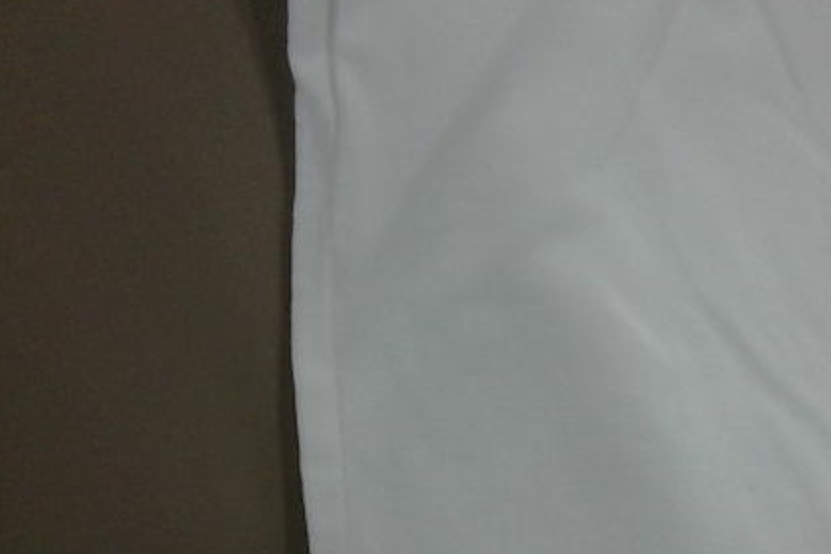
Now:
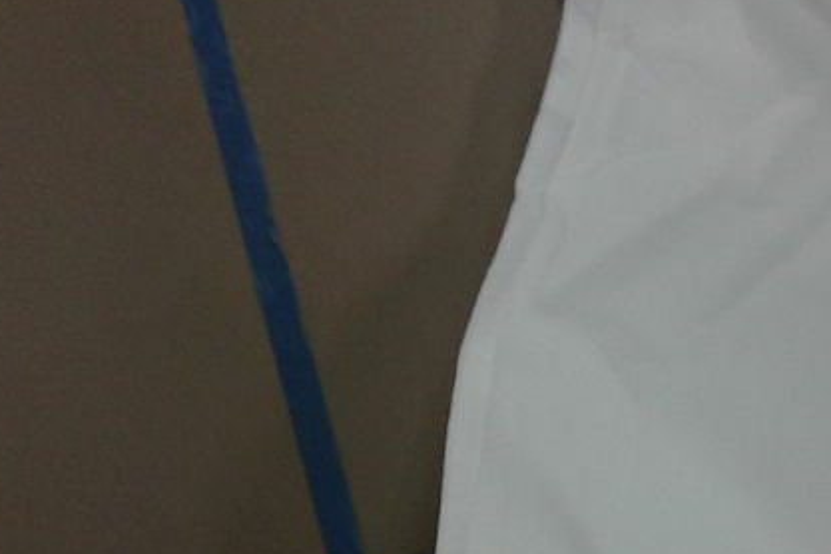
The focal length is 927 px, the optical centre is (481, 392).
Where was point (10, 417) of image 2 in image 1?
out of view
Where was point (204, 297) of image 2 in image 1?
out of view
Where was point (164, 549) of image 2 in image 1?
out of view
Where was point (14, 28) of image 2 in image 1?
out of view
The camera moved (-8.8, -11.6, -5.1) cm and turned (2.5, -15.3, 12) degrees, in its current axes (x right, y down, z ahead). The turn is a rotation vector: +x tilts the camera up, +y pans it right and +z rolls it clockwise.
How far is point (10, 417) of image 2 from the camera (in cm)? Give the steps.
Match in image 1: out of view, so can't triangulate
Depth by eye ≈ 23.8 cm
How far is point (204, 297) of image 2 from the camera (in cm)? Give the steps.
Match in image 1: out of view, so can't triangulate
Depth by eye ≈ 24.3 cm
